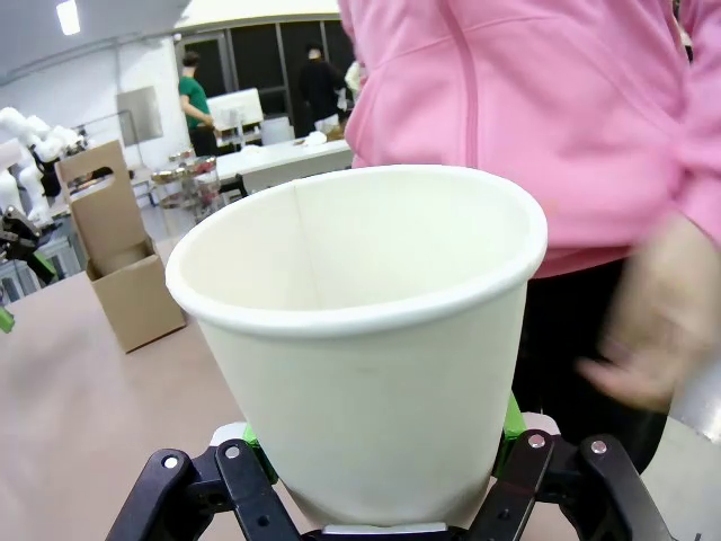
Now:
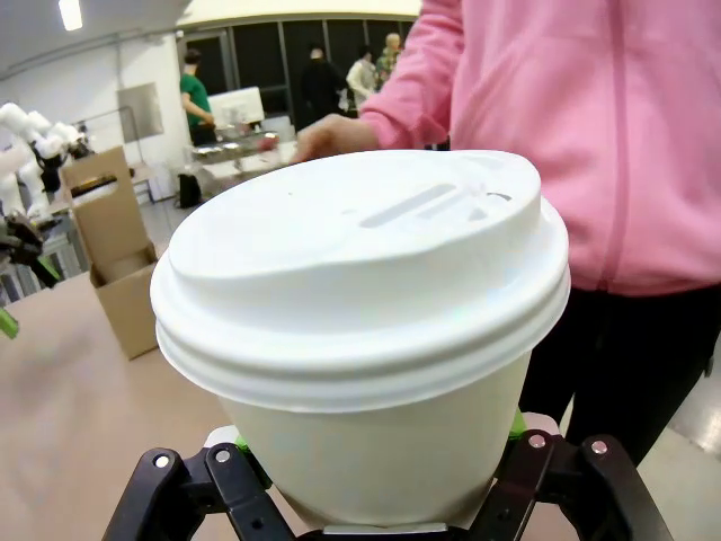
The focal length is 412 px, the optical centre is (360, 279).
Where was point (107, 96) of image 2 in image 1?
[106, 100]
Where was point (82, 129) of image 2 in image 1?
[82, 133]
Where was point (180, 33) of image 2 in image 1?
[178, 36]
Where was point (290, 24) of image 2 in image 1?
[287, 25]
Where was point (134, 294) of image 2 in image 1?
[131, 285]
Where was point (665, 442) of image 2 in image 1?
[671, 433]
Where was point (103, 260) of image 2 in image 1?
[100, 254]
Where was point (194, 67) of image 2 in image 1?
[192, 69]
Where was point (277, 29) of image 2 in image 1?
[275, 31]
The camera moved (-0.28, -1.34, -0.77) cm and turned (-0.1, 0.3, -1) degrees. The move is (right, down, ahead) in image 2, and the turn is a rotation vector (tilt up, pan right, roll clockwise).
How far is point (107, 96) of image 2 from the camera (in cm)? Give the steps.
Same point in image 1: (106, 100)
Lens distortion: too large to triangulate
Depth ≈ 482.2 cm
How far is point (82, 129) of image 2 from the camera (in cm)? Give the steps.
Same point in image 1: (82, 133)
Lens distortion: too large to triangulate
Depth ≈ 476.1 cm
